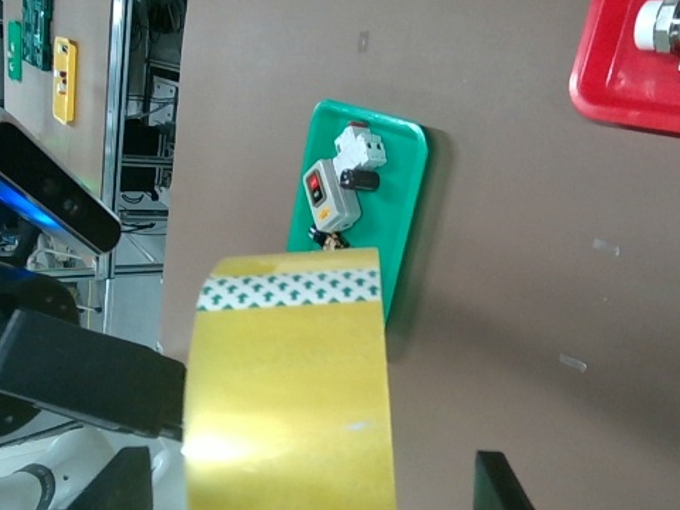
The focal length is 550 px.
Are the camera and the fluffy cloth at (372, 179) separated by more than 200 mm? not visible
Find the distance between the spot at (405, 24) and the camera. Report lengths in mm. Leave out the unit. 755
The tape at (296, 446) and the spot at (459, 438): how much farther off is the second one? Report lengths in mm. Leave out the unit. 587
